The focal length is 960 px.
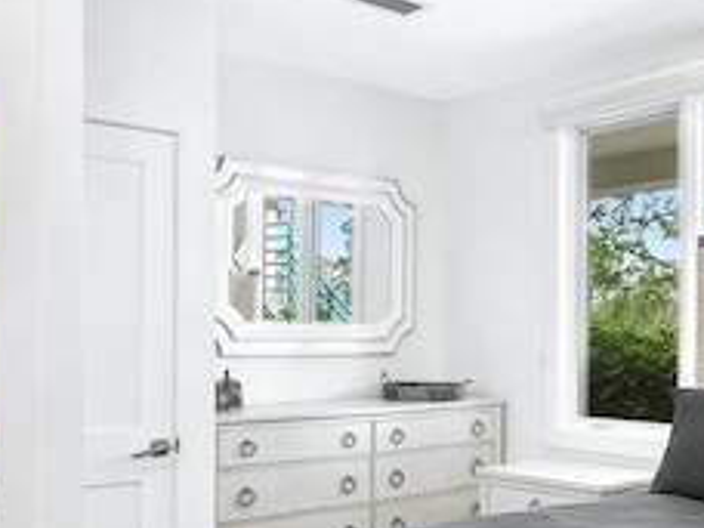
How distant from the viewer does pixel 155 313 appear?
3375 mm

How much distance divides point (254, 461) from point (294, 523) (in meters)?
0.32

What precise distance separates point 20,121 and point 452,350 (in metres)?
2.78

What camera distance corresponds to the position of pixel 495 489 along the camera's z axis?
3.90m

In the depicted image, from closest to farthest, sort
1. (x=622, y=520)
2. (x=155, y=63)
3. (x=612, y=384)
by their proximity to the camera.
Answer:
(x=622, y=520), (x=155, y=63), (x=612, y=384)

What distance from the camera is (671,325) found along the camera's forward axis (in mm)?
3909

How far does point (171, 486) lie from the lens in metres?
3.39

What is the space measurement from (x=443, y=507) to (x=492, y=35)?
80.9 inches

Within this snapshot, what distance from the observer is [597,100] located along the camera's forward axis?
160 inches

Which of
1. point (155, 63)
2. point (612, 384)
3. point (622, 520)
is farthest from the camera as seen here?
point (612, 384)

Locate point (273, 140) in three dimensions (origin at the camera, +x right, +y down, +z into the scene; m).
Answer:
(-0.32, -0.54, 4.43)

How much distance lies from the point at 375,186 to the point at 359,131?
0.27m

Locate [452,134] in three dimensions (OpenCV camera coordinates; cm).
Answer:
(54, -66, 495)

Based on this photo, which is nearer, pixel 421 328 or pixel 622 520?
pixel 622 520

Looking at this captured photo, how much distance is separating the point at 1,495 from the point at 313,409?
168 cm

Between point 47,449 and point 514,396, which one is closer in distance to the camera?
point 47,449

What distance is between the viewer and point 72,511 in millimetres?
2498

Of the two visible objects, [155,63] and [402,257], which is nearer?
[155,63]

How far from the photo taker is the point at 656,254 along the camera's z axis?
13.2 feet

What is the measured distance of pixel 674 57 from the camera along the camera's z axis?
3879 mm

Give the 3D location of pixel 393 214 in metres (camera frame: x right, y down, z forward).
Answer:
(0.23, -0.23, 4.77)

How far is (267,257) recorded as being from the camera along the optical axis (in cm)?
439

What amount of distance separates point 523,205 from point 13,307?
2619mm
